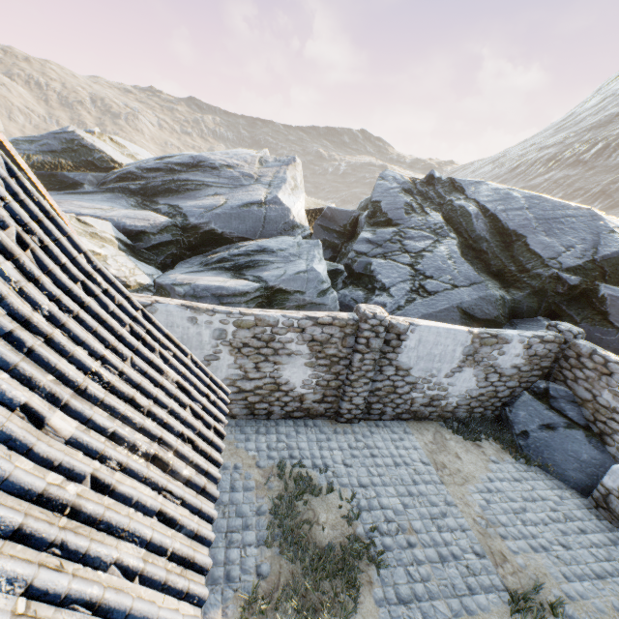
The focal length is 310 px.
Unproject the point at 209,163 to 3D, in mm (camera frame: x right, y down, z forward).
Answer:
(-5903, -8583, 18250)

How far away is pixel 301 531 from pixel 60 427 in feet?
16.5

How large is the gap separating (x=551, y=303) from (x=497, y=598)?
9.24 meters

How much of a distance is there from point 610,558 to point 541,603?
2414 millimetres

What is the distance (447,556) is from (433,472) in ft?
6.16

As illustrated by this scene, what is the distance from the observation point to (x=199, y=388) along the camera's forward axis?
12.0 feet

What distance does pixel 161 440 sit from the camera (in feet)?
8.89

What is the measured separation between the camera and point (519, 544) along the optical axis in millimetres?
6055

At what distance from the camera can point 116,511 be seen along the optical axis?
2.07m

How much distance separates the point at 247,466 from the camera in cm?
666

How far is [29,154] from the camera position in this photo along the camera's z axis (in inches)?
731

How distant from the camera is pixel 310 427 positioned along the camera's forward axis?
8047 mm

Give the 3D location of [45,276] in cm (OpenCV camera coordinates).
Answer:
(-228, -29, 267)

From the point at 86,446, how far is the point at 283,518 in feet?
15.5

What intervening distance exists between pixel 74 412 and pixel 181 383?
1.20 meters

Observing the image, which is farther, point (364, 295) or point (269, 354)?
point (364, 295)

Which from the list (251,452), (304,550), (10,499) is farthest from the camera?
(251,452)

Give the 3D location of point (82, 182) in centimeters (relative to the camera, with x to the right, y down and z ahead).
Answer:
(-1376, -772, 1878)

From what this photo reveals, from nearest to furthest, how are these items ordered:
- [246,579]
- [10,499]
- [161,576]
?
[10,499] → [161,576] → [246,579]

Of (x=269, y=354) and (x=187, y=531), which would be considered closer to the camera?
(x=187, y=531)

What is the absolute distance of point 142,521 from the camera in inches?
86.0

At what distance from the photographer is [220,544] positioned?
17.1ft

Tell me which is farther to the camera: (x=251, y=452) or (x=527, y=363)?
(x=527, y=363)
